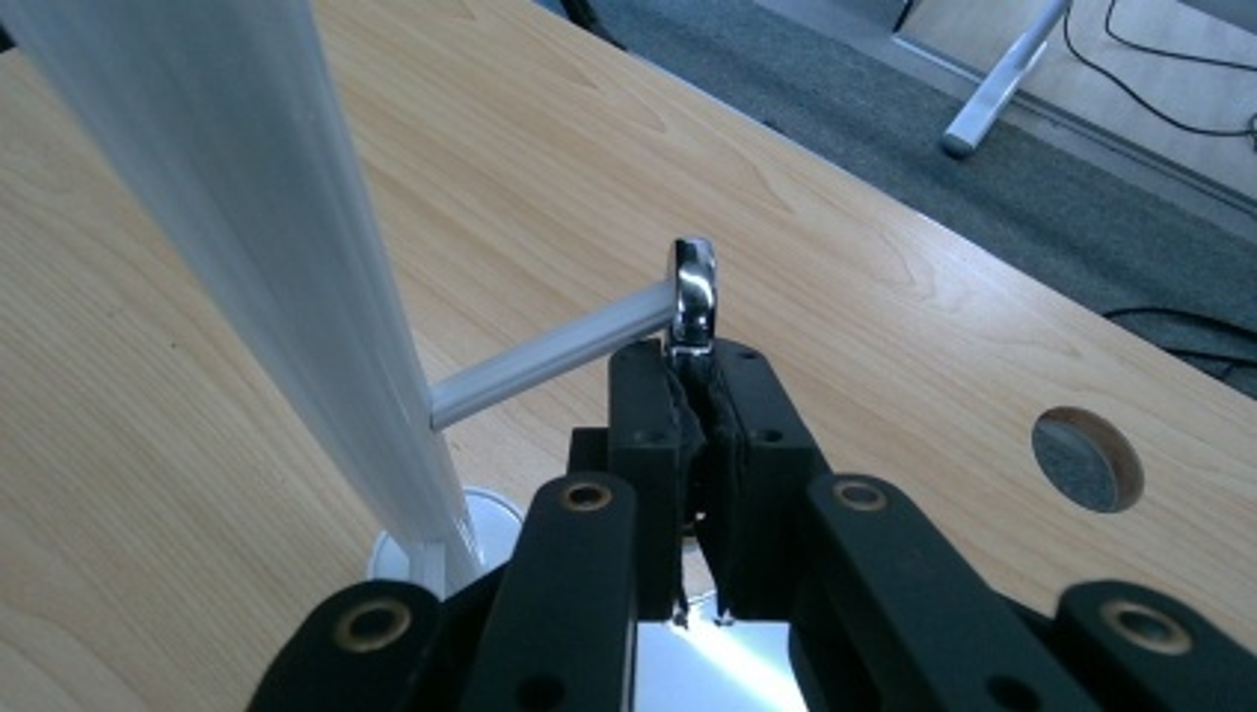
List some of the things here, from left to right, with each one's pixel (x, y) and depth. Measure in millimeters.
- grey metal table leg: [982, 108]; 1414 mm
- black cable: [1231, 363]; 1199 mm

